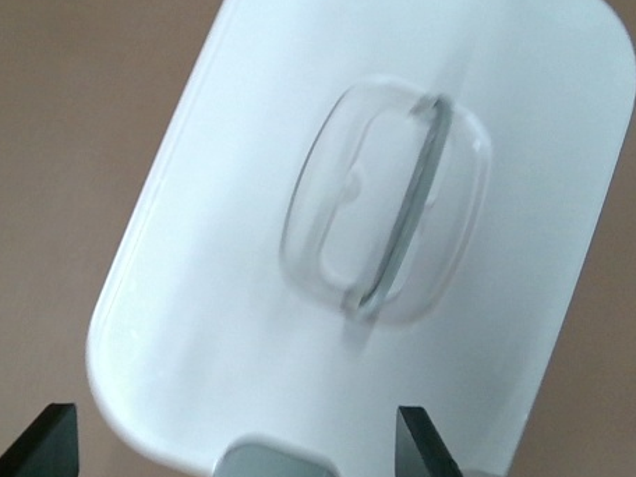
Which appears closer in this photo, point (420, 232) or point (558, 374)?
point (420, 232)

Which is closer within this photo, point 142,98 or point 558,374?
point 142,98

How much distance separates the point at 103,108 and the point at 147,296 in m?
0.20

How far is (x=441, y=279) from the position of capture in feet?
0.97

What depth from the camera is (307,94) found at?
0.28 meters

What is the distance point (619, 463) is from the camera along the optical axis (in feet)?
1.55

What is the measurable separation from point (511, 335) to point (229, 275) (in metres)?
0.16

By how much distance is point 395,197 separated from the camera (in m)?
0.29

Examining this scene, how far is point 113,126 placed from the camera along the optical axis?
392 millimetres

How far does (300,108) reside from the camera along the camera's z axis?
279mm

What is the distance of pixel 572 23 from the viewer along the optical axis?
1.009 feet

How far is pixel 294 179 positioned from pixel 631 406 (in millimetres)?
373

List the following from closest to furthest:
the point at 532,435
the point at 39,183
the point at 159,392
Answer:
the point at 159,392 → the point at 39,183 → the point at 532,435

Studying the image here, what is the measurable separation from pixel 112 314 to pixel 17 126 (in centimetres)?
21.4

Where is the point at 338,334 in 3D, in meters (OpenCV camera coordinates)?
(0.010, 0.049, 0.283)

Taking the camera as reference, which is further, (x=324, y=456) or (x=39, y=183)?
(x=39, y=183)

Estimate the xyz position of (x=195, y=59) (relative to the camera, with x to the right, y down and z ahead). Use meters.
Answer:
(-0.093, -0.137, 0.401)

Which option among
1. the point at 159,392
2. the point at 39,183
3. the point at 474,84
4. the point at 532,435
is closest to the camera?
the point at 159,392

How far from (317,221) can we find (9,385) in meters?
0.27

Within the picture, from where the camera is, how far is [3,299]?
379mm

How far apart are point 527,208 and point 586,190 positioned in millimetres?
36

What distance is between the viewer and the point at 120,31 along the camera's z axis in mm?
391

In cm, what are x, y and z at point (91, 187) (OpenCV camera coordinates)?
(-17.0, -3.8, 39.1)
